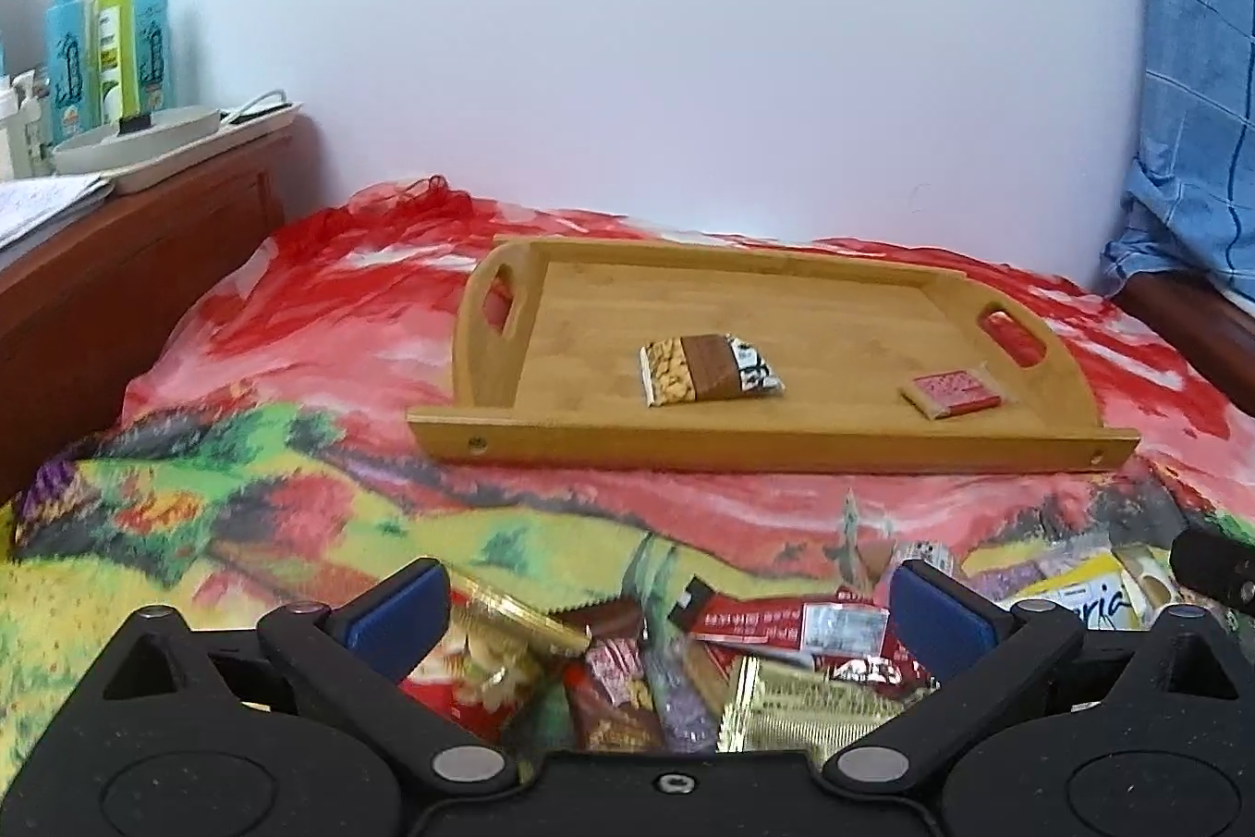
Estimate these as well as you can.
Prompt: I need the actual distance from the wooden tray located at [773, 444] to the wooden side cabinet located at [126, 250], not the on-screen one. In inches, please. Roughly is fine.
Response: ~18 in

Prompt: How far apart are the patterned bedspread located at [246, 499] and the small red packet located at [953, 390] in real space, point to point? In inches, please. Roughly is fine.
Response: That's roughly 15 in.

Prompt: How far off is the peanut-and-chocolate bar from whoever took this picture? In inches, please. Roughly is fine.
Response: It's 14 in away.

